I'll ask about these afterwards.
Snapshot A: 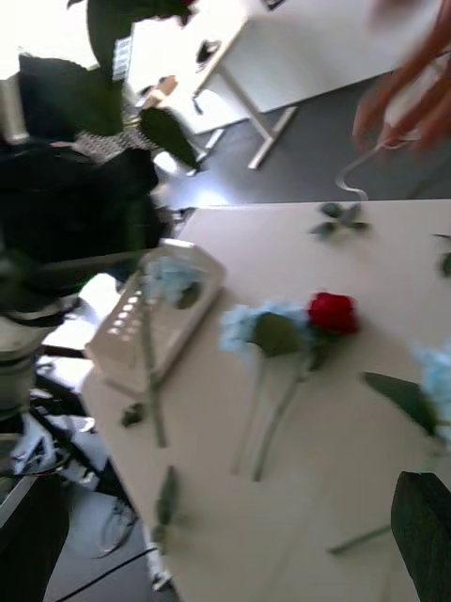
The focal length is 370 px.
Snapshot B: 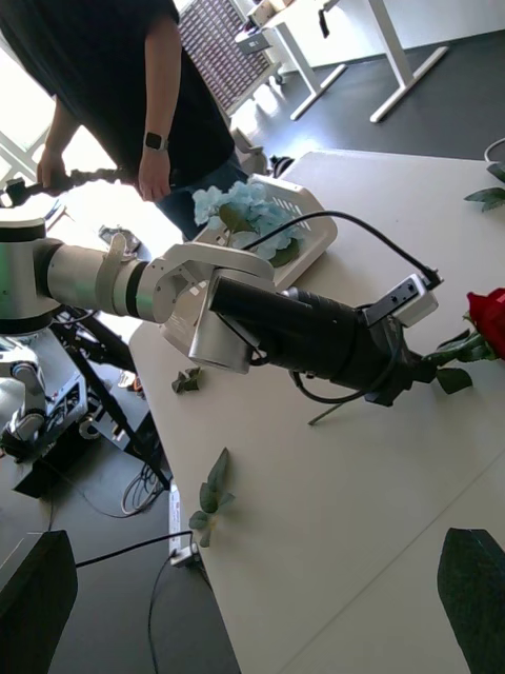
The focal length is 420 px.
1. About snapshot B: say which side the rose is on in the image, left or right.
Right.
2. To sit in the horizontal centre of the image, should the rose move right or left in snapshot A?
Left.
